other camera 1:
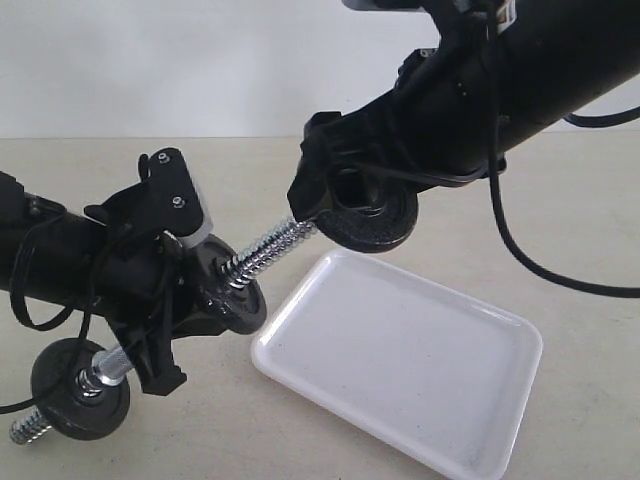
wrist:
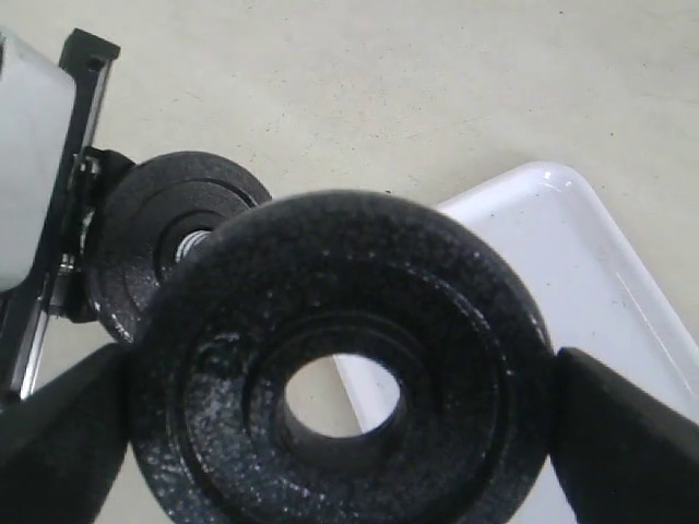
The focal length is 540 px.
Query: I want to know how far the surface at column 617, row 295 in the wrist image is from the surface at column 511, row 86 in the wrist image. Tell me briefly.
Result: Estimated: 163mm.
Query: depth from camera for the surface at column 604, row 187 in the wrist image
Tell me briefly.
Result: Maybe 356mm.
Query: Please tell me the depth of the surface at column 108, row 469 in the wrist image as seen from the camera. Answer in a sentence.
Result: The camera is 103mm from the surface at column 108, row 469 in the wrist image.
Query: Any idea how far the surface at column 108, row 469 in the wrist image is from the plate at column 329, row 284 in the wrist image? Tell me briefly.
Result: Looks like 56mm.
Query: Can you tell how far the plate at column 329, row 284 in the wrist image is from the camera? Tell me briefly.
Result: Around 96mm.
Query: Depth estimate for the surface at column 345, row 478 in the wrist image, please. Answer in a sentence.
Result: The depth is 101mm.
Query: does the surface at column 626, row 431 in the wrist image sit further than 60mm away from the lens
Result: yes
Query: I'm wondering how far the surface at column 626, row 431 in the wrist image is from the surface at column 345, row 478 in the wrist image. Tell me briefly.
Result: Roughly 50mm.
